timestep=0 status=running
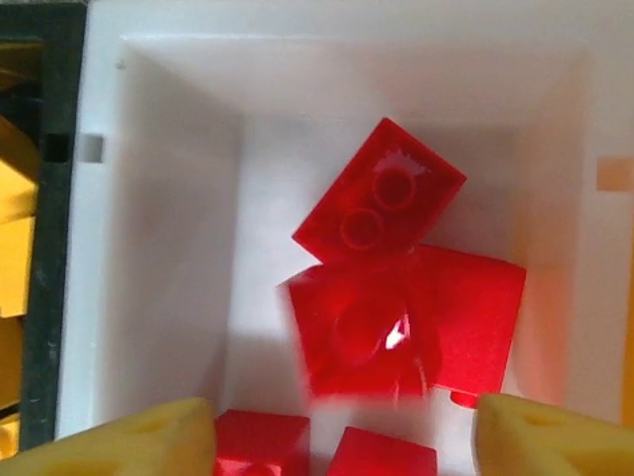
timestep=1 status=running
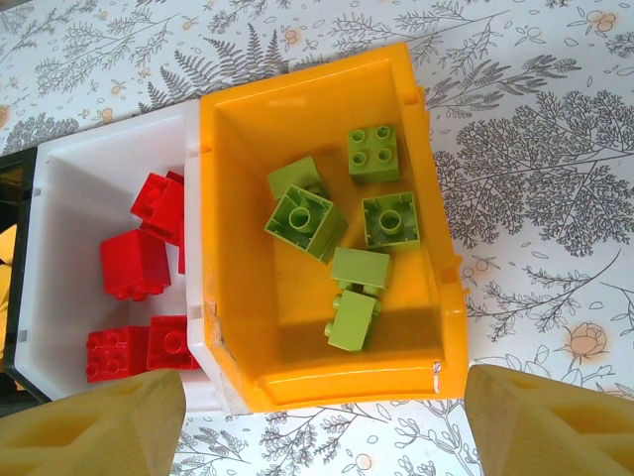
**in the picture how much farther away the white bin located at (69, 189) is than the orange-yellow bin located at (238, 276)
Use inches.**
about 1.9 inches

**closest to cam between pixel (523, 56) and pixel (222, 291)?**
pixel (222, 291)

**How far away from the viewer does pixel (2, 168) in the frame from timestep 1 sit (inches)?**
about 10.2 inches

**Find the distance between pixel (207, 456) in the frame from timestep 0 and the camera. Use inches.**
about 3.6 inches

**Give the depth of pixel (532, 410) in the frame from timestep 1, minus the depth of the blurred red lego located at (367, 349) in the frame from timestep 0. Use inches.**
-3.3 inches

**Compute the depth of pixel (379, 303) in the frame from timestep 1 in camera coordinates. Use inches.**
about 9.2 inches

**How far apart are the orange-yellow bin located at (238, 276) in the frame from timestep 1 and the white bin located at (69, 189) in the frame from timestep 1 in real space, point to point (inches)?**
about 5.7 inches

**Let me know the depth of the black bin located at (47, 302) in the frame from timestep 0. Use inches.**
about 4.9 inches

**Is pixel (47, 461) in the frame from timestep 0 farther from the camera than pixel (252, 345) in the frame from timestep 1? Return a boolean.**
false

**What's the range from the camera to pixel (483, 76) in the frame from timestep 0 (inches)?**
about 4.7 inches

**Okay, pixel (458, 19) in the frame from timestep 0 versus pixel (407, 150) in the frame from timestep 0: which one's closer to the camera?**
pixel (458, 19) in the frame from timestep 0

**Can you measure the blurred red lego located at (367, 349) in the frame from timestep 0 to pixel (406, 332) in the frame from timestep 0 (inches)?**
about 0.5 inches

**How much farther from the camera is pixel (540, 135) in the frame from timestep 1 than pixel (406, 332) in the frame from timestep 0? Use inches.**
3.7 inches

